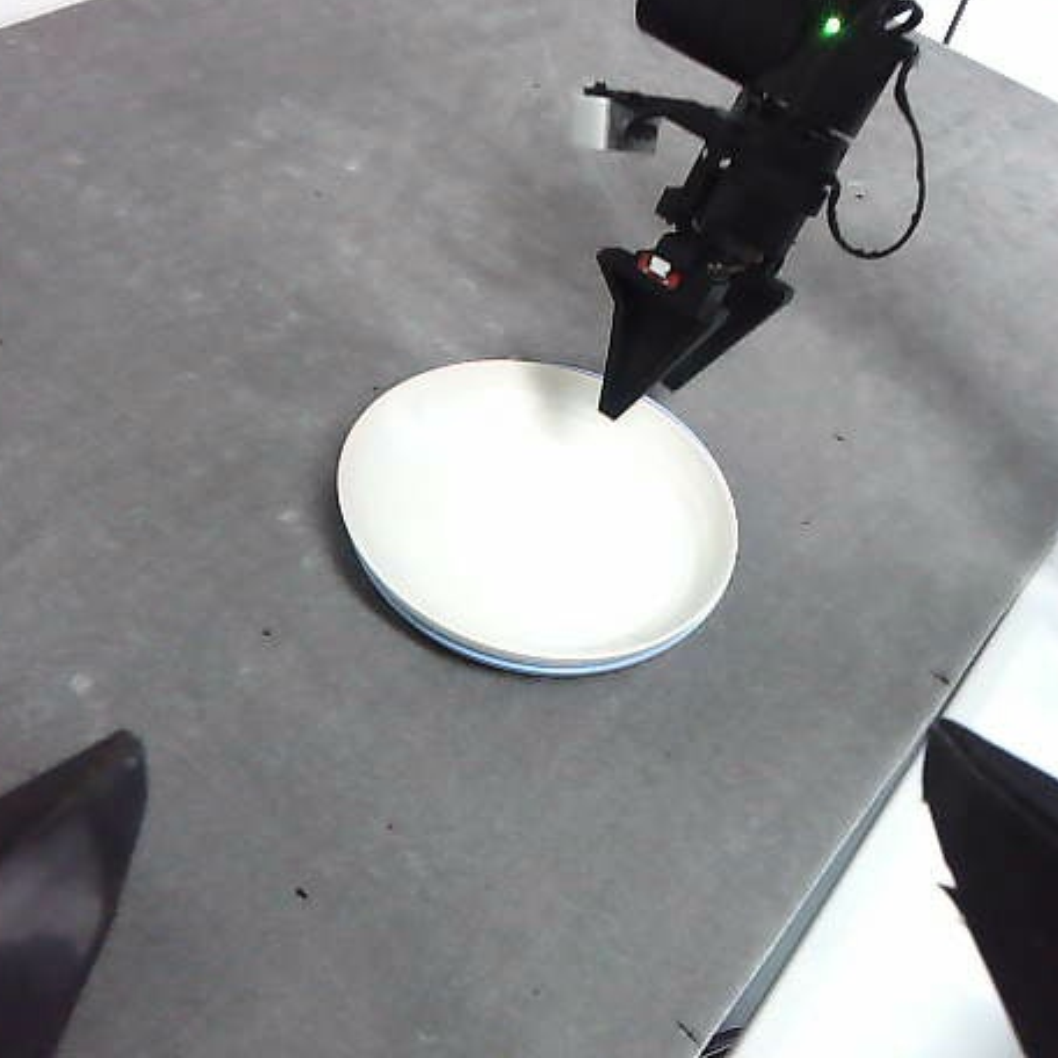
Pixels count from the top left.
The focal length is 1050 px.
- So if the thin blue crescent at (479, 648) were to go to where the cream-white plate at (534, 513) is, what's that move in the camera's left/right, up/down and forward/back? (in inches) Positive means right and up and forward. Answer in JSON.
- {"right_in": 1.0, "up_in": 2.4, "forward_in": 2.3}
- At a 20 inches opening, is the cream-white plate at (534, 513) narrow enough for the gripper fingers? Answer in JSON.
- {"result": true}
